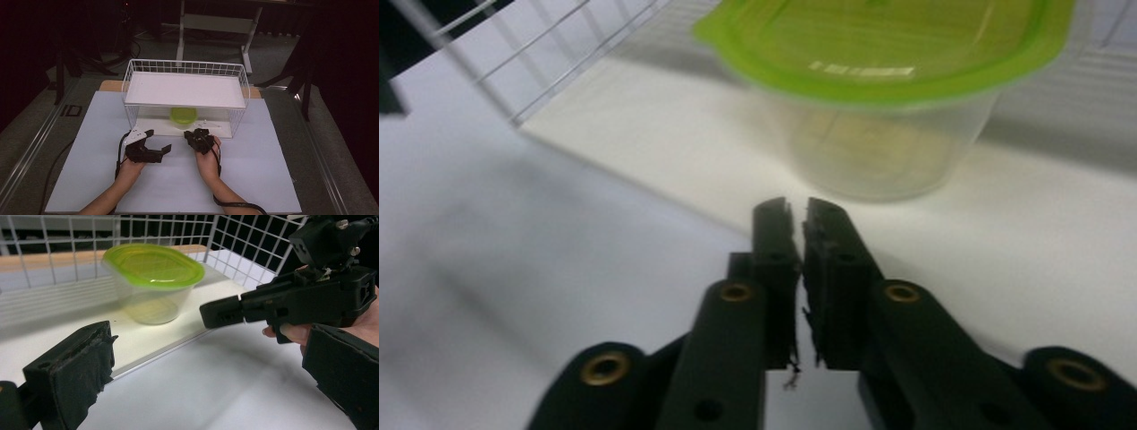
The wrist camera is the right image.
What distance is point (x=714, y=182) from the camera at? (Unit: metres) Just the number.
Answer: 0.171
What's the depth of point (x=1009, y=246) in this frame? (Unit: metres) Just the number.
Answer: 0.129
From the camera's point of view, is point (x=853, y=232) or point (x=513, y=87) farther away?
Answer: point (x=513, y=87)
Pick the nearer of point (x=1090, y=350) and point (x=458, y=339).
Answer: point (x=1090, y=350)
